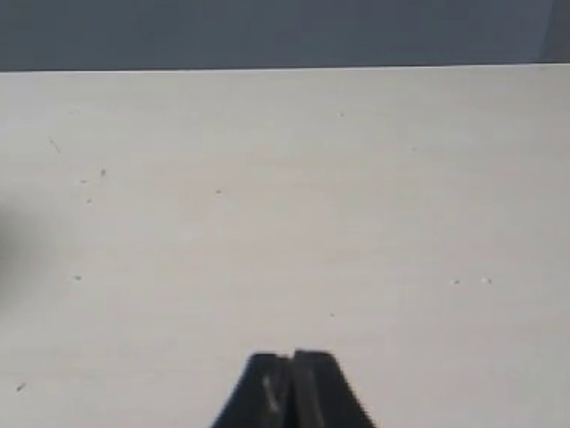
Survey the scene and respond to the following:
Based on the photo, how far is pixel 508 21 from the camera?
3.258 feet

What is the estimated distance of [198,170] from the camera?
536 mm

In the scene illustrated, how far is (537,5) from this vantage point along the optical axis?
3.234 feet

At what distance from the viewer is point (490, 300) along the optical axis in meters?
0.424

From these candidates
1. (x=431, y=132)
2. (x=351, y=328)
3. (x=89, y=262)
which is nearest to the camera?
(x=351, y=328)

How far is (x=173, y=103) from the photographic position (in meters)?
0.621

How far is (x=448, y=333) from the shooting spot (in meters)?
0.400

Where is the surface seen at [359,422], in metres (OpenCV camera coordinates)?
(0.009, 0.026, 0.093)

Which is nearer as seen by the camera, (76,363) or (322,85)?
(76,363)

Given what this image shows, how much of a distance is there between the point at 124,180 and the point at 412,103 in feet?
0.836

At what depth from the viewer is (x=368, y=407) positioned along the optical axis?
35.7 cm

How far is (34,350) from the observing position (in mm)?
386

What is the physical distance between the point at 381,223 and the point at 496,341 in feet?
0.390

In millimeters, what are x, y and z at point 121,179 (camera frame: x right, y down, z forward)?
(-114, -24, 523)

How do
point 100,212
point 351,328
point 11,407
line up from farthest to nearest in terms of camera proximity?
point 100,212 > point 351,328 > point 11,407

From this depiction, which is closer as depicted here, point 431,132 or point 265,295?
point 265,295

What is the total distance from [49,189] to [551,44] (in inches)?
29.99

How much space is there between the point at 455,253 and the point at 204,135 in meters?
0.223

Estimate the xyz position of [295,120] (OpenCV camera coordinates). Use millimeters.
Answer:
(9, -76, 603)

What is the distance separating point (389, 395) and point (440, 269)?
0.350ft

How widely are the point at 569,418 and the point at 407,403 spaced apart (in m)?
0.076

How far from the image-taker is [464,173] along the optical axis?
0.539 metres

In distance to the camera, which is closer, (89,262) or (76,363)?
(76,363)
